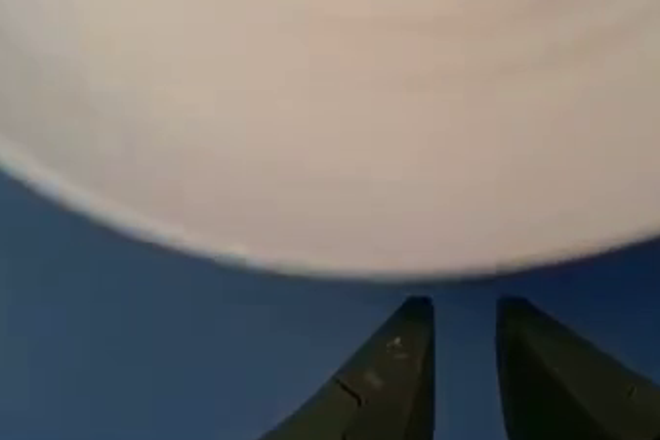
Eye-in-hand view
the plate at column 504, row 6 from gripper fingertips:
6.1 centimetres
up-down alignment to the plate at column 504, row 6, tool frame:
up 5.3 centimetres
